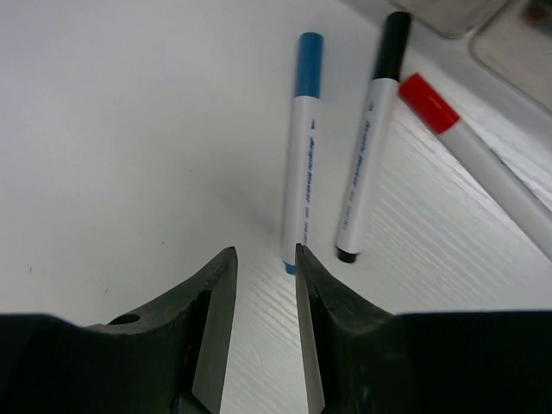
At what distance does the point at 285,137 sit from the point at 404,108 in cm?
6.1

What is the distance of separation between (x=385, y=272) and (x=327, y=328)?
12.4cm

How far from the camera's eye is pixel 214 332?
0.10 meters

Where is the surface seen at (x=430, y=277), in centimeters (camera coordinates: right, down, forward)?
(7.9, 3.5, 17.6)

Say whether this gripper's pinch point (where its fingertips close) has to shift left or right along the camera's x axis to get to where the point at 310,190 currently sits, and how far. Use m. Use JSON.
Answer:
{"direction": "right", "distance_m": 0.022}

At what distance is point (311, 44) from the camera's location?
0.532ft

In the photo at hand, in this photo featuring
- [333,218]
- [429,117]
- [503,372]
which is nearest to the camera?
[503,372]

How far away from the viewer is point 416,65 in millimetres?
162

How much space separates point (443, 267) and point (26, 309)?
0.26m

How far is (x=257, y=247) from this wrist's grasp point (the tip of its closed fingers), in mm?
41

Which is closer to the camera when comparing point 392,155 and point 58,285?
point 392,155

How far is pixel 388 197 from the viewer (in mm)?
173

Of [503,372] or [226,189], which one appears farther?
[226,189]

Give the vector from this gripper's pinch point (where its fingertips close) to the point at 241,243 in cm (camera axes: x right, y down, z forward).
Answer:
(-1.5, 0.0, 4.2)

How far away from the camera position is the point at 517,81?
0.15m

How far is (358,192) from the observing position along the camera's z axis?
0.17 meters

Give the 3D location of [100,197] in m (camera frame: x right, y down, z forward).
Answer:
(-0.106, -0.007, 0.202)

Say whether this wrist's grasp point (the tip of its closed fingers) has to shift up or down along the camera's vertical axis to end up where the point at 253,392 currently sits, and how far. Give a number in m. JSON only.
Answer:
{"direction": "down", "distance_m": 0.091}

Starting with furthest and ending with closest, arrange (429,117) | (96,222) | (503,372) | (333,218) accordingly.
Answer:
(96,222), (333,218), (429,117), (503,372)

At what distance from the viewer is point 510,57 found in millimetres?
151

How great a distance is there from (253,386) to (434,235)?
0.14 metres

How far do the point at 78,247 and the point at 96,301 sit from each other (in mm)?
36

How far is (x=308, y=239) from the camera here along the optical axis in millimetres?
184

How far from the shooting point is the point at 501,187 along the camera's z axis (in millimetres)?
160

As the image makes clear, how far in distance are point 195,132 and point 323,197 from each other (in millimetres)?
78

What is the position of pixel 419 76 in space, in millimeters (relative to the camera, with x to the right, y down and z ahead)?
(66, -62, 157)

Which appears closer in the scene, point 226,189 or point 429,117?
point 429,117
